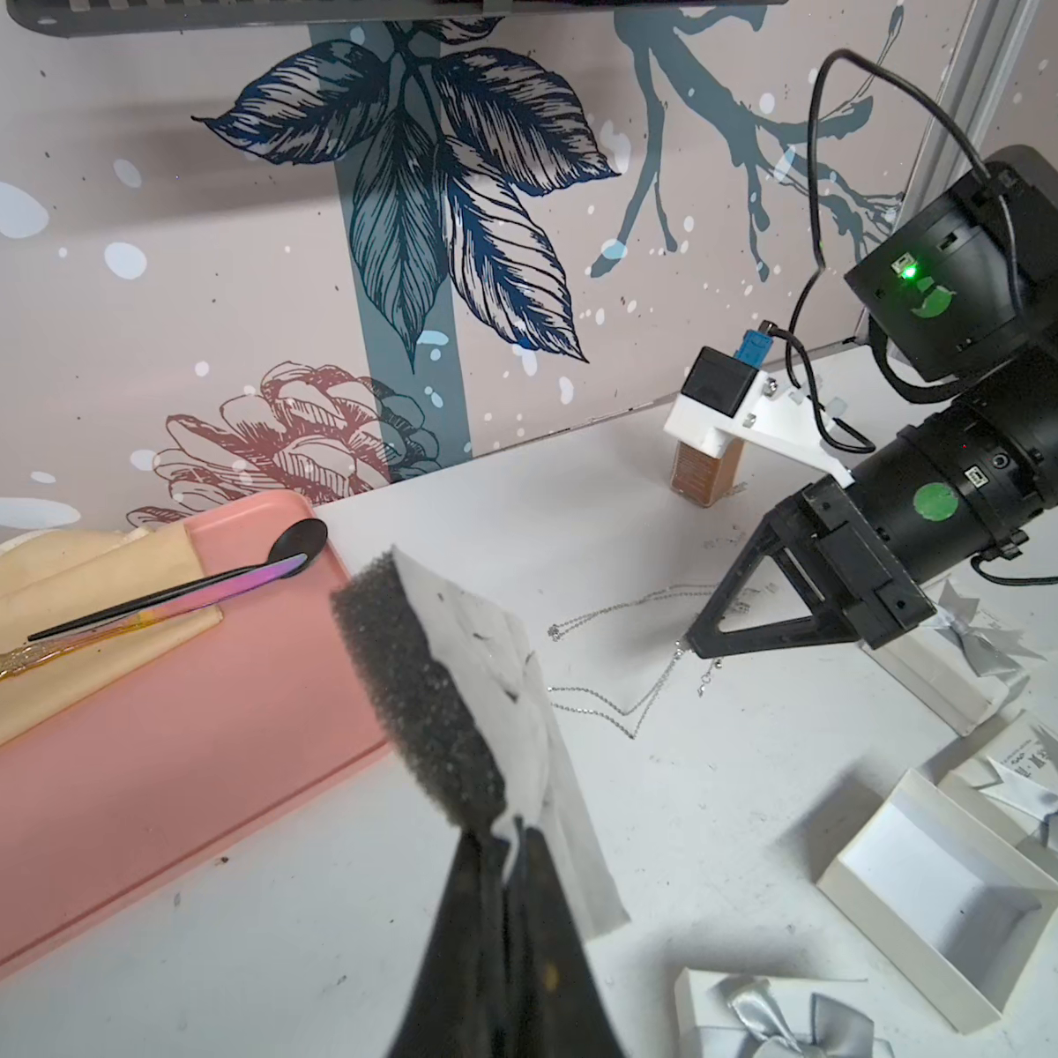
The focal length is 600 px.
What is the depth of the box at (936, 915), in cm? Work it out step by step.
Real size ≈ 8.0 cm
Opposite edges: (895, 965), (1001, 837)
Size in pixels = sqrt((1001 - 895)^2 + (965 - 837)^2) = 166 px
Depth = focal length * real size / size in pixels = 600 * 8.0 / 166 = 28.9 cm
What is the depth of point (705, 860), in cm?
30.8
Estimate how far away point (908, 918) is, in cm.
28.7
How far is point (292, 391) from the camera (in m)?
0.497
